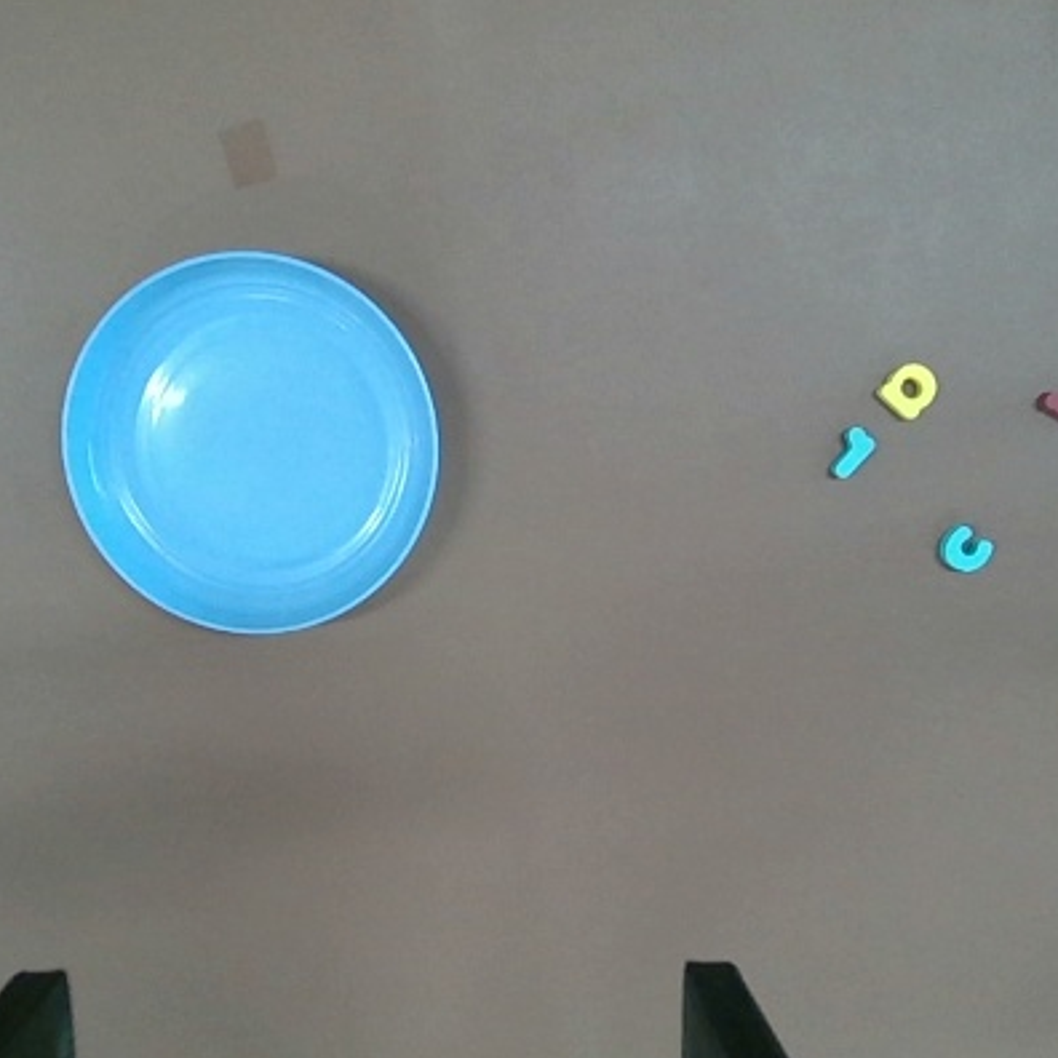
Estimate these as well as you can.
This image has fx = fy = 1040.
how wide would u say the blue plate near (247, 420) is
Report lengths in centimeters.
19.6 centimeters.

